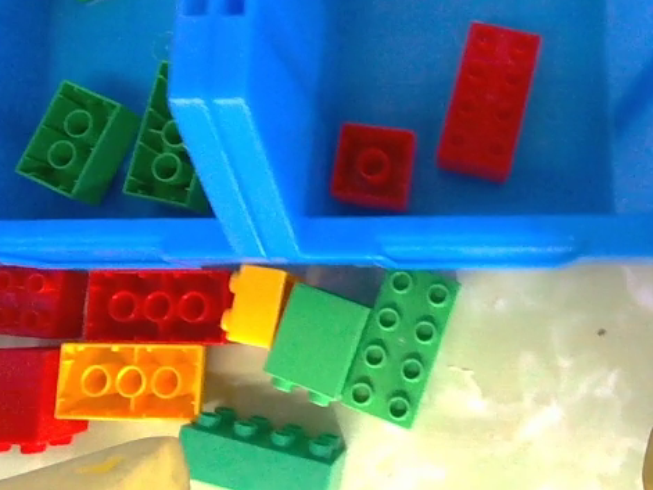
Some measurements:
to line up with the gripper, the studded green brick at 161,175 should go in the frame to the right.
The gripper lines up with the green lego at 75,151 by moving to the left.
